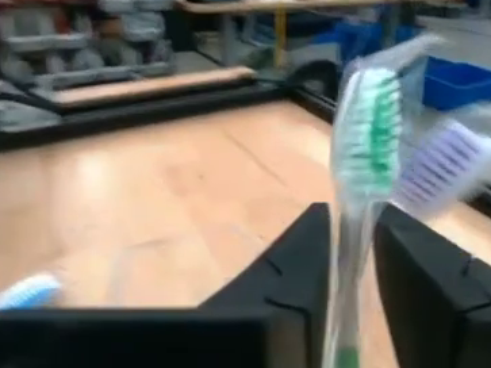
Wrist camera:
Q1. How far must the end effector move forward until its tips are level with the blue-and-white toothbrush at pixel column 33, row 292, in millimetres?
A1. roughly 109 millimetres

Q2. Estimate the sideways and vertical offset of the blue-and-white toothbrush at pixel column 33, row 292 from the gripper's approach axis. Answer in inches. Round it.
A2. left 7 inches, down 4 inches

